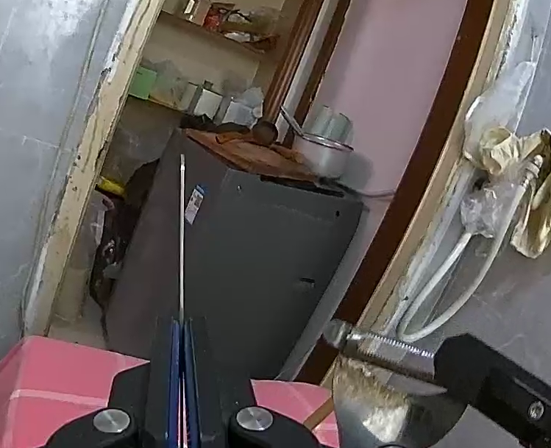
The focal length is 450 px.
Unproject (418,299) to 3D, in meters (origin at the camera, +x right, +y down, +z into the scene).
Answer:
(0.286, 0.146, 0.855)

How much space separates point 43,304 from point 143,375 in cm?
72.1

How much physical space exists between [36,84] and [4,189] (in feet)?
0.57

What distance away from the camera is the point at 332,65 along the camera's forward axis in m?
1.84

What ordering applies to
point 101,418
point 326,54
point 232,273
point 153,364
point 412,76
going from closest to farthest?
point 101,418 → point 153,364 → point 232,273 → point 412,76 → point 326,54

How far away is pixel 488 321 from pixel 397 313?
217 mm

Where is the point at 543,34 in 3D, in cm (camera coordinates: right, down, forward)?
(68.4, -44.3, 90.2)

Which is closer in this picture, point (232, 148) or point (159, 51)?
point (232, 148)

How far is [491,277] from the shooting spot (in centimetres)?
93.4

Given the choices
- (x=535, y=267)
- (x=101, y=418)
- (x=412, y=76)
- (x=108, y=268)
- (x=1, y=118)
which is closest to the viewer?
(x=101, y=418)

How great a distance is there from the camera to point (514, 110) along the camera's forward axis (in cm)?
88.7

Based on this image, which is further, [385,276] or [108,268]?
[108,268]

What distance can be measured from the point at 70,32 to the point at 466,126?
31.15 inches

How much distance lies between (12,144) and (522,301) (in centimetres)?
99.4

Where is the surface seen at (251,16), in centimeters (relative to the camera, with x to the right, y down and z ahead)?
(-7.7, -96.6, 197.1)

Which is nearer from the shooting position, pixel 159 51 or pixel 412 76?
pixel 412 76

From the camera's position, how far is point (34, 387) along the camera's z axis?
0.34m

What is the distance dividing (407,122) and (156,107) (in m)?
1.11

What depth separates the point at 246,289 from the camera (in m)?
1.31

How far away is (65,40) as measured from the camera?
564 mm

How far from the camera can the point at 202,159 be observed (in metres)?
1.27

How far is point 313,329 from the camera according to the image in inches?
57.29

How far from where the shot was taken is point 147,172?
1685 mm
